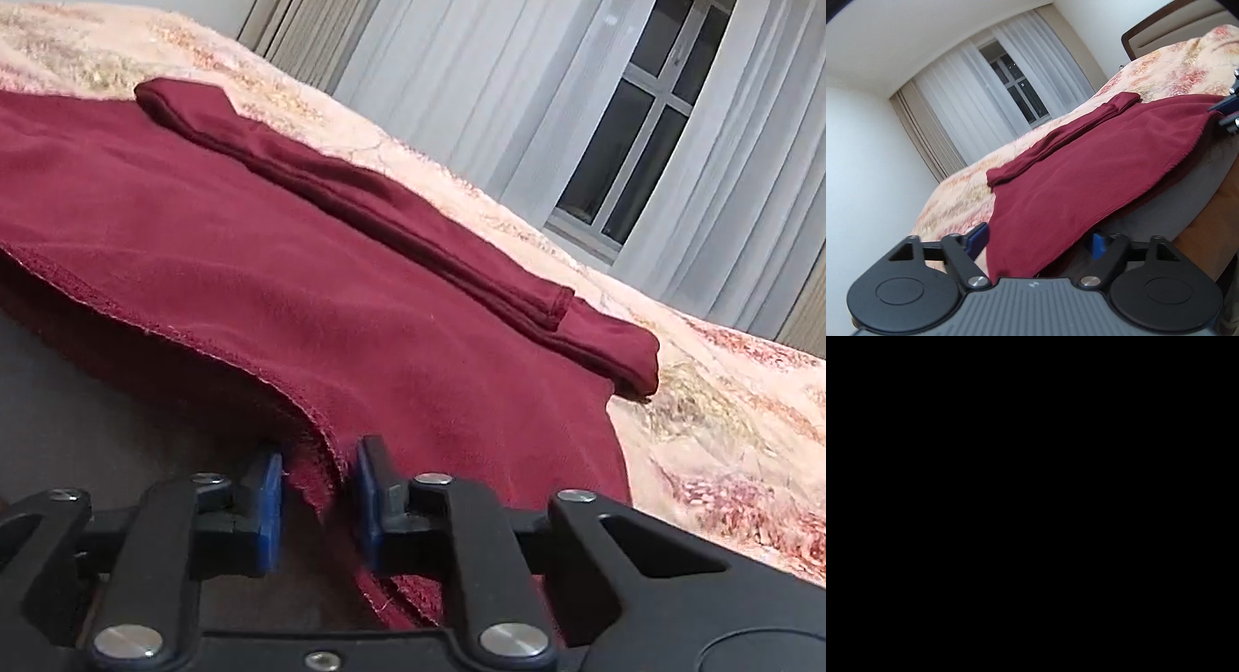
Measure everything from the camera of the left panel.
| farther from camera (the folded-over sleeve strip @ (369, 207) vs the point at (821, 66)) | the point at (821, 66) |
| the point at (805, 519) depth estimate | 37.1 centimetres |
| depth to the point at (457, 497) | 9.6 centimetres |
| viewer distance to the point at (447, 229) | 52.7 centimetres |
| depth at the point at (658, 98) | 335.5 centimetres |
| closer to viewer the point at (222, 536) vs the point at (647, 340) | the point at (222, 536) |
